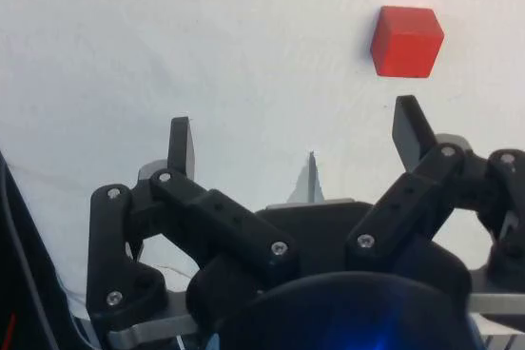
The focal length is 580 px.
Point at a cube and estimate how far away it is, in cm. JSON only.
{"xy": [407, 41], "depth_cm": 53.5}
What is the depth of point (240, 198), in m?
0.761
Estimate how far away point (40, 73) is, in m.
0.627
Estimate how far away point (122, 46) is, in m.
0.601
